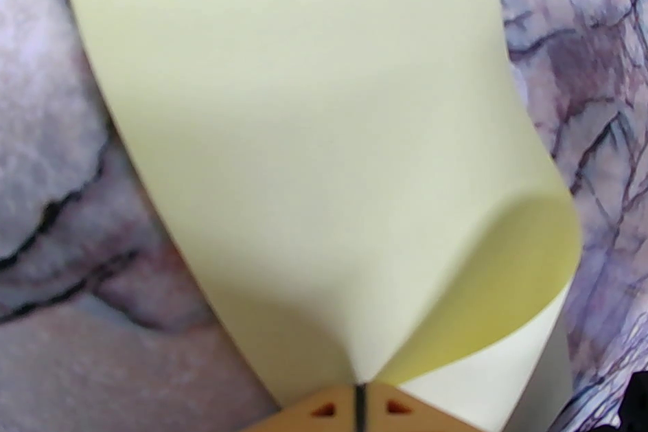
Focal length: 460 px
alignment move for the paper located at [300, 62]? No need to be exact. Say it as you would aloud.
Zero centimetres to the left, six centimetres up.

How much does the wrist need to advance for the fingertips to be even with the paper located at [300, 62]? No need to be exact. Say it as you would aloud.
Two centimetres.

